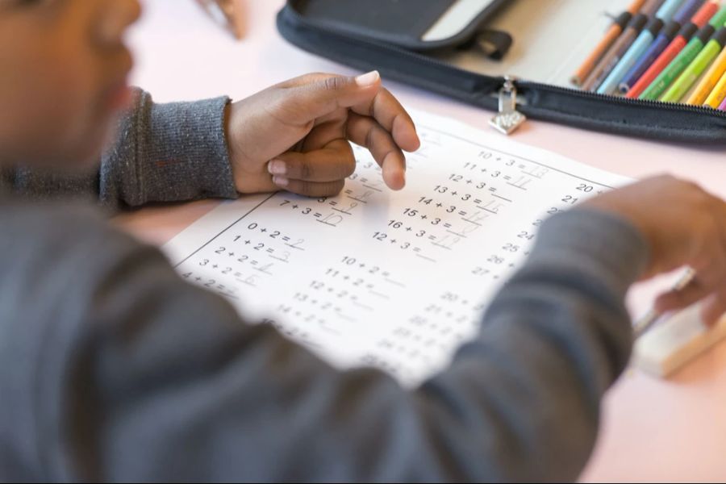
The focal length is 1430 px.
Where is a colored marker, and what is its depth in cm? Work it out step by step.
Location: (615, 52)
Endpoints: (586, 89), (644, 14)
Size in pixels = sqrt((644 - 586)**2 + (89 - 14)**2) = 95 px
Physical size ~ 6.1 cm
Depth = focal length * physical size / size in pixels = 1430 * 6.1 / 95 = 91.8 cm
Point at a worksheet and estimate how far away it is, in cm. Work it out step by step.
Location: (390, 248)
Endpoints: (202, 322), (628, 180)
Size in pixels = sqrt((628 - 202)**2 + (322 - 180)**2) = 449 px
Physical size ~ 24.9 cm
Depth = focal length * physical size / size in pixels = 1430 * 24.9 / 449 = 79.3 cm
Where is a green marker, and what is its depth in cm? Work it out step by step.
Location: (678, 64)
Endpoints: (646, 98), (712, 26)
Size in pixels = sqrt((712 - 646)**2 + (98 - 26)**2) = 98 px
Physical size ~ 6.1 cm
Depth = focal length * physical size / size in pixels = 1430 * 6.1 / 98 = 89.0 cm
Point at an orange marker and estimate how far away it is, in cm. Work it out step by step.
Location: (601, 48)
Endpoints: (573, 83), (629, 12)
Size in pixels = sqrt((629 - 573)**2 + (83 - 12)**2) = 90 px
Physical size ~ 5.8 cm
Depth = focal length * physical size / size in pixels = 1430 * 5.8 / 90 = 92.2 cm
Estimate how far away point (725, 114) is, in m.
0.847
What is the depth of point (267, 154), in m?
0.839
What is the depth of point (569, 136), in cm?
87.9
